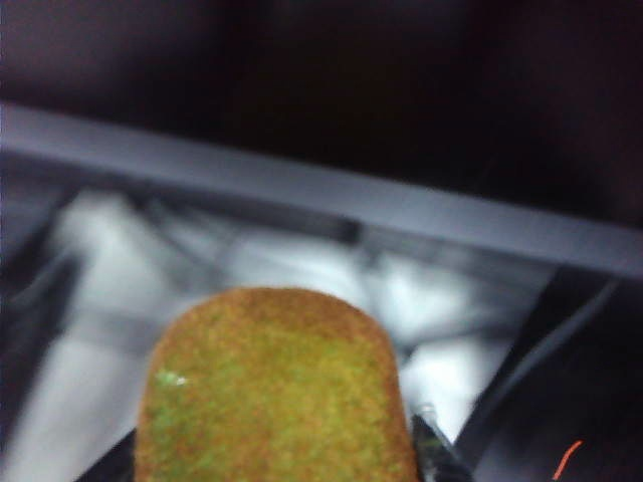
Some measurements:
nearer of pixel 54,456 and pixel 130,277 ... Pixel 54,456
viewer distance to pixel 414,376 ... 8.7 inches
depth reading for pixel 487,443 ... 8.3 inches
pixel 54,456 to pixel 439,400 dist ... 6.6 inches
